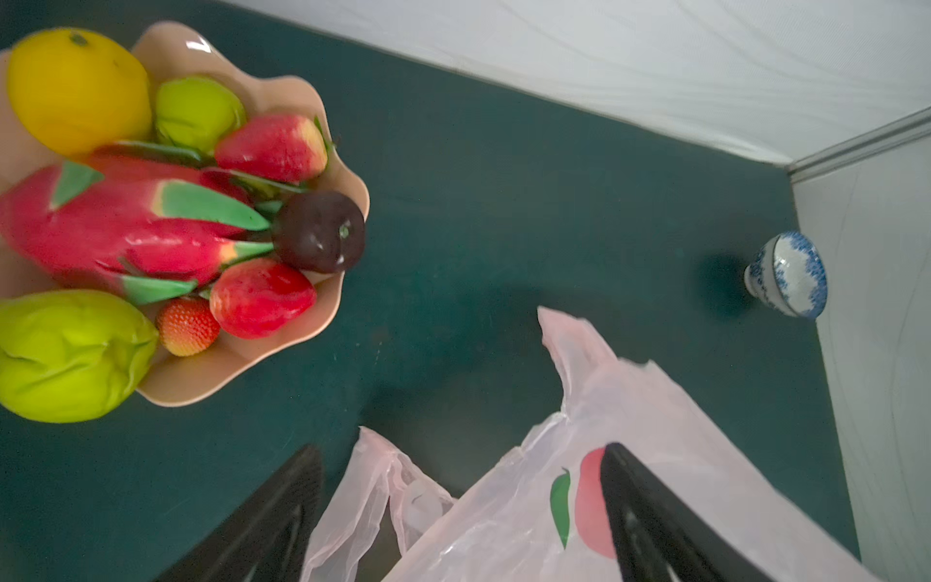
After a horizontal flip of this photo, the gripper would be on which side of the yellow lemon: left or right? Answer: left
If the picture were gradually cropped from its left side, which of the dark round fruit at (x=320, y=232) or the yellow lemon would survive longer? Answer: the dark round fruit
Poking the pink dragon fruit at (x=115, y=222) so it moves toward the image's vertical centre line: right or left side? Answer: left
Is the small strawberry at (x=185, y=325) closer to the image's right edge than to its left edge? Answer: no
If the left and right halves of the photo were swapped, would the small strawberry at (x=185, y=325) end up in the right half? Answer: yes
